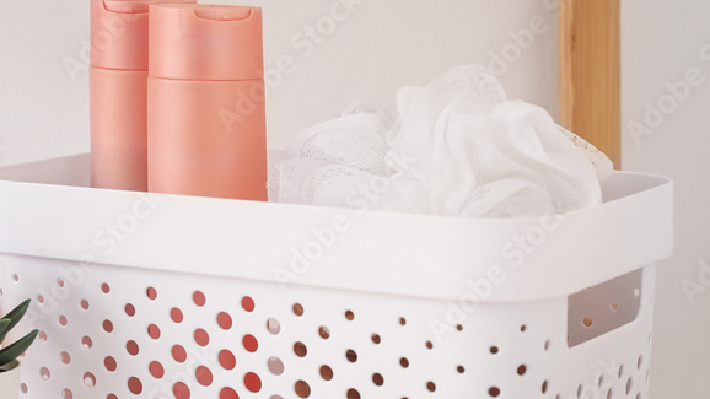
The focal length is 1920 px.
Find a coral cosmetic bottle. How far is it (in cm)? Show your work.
Pixel: (208, 102)
Endpoints: (203, 6), (213, 195)
Apparent size = √((213 - 203)² + (195 - 6)²) = 189 px
Actual size ≈ 8.0 cm
Depth = focal length × actual size / apparent size = 1920 × 8.0 / 189 = 81.3 cm
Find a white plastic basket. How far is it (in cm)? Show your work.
Pixel: (329, 333)
Endpoints: (5, 303), (649, 352)
Apparent size = √((649 - 5)² + (352 - 303)²) = 646 px
Actual size ≈ 26.6 cm
Depth = focal length × actual size / apparent size = 1920 × 26.6 / 646 = 79.1 cm
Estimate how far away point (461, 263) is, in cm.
73.4
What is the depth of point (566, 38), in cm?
101.3
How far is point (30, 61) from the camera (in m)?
1.035
